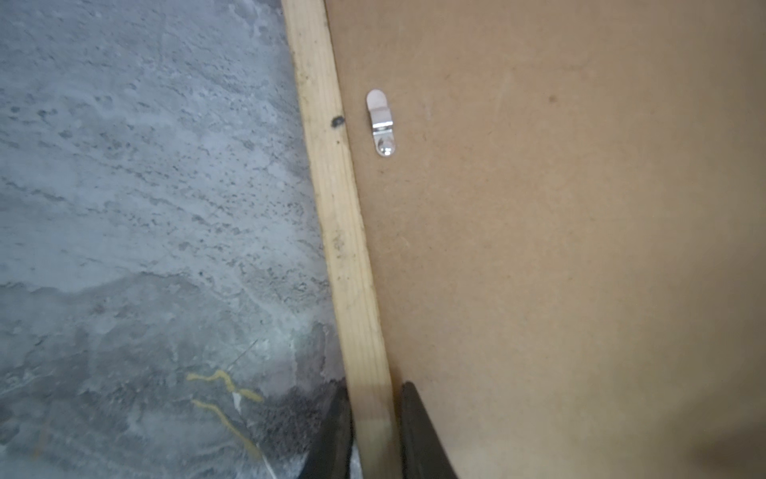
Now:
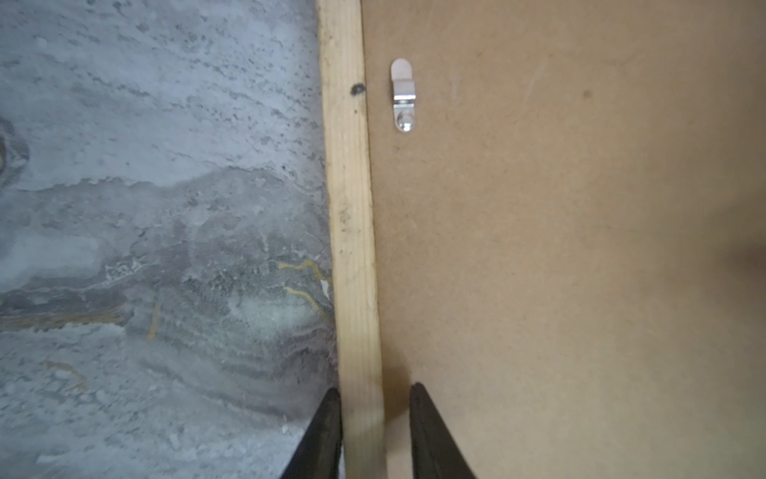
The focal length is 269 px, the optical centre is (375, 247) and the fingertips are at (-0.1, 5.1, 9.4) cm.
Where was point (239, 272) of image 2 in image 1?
[142, 384]
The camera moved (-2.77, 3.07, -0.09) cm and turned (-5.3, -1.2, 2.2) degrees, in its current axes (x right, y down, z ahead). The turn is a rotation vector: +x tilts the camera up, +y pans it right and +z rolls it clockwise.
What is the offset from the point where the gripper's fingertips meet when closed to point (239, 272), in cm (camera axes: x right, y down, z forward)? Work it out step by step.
Match in image 1: (142, 384)
Lens distortion: small
Corrected for the turn = (142, 384) rotated by (5.3, 1.2, -2.2) degrees = (166, 360)
Shift in y = 360 − 272 = 88 px
Pixels from centre = 360 − 247 = 113 px
Depth = (focal length × move down − pixels from centre × move ahead) ÷ shift = (269 × 3.07 − 113 × (-0.09)) ÷ 88 = (825.83 − (-10.17)) ÷ 88 = 836 ÷ 88 = 9.5 cm
Right of the camera = (x − centre x) × depth ÷ focal length = (239 − 375) × 9.5 ÷ 269 = -4.8 cm
Down from the camera = (y − centre y) × depth ÷ focal length = (272 − 247) × 9.5 ÷ 269 = 0.9 cm
From the fingertips = (right, down, depth) − fingertips = (-4.8, 0.9, 9.5) − (-0.1, 5.1, 9.4) = (-4.7, -4.2, 0.1) cm
If I closed now, would that point be between the fingertips? no
